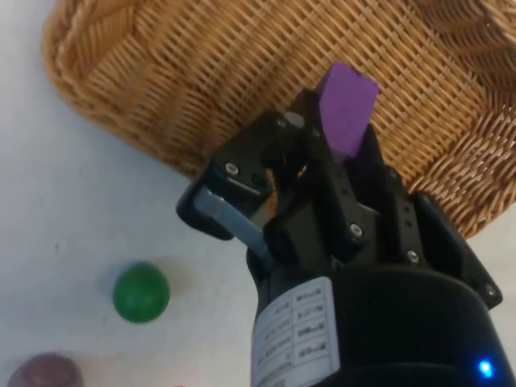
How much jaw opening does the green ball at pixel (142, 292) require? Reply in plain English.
The span of the green ball at pixel (142, 292) from edge to edge is 4.5 centimeters.

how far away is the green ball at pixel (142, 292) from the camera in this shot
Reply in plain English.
In this image, the depth of the green ball at pixel (142, 292) is roughly 37.9 centimeters.

